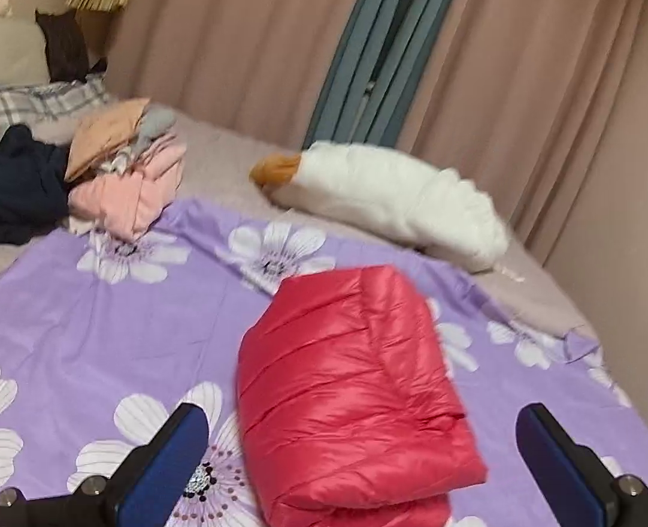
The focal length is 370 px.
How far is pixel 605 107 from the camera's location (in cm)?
125.3

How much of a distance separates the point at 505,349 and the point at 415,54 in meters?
1.116

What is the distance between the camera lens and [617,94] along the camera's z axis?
1345 millimetres

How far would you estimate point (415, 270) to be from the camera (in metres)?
0.717

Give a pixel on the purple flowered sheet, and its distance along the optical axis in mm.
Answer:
(66, 330), 394 mm

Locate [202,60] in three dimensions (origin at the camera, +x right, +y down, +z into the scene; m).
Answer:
(-0.499, -0.814, 1.260)

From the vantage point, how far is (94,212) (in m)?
0.565

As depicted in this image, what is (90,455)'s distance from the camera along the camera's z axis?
26.3cm

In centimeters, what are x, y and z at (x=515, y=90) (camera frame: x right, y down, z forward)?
(76.6, -74.6, 126.1)

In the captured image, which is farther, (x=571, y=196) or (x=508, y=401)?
(x=571, y=196)

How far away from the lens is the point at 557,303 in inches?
33.93

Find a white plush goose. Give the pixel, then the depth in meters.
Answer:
(388,197), 0.756 meters

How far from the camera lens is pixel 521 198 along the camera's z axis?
1499mm

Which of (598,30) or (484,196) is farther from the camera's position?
(598,30)

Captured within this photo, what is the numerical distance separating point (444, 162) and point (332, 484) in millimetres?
1388

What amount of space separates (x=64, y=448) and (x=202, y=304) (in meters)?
0.313

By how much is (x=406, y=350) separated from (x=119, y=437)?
0.303m

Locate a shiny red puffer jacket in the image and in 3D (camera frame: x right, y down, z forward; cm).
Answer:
(347,406), at (1.8, 12.0, 29.4)

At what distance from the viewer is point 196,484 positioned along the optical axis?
11.20 inches

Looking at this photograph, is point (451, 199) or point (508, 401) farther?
point (451, 199)
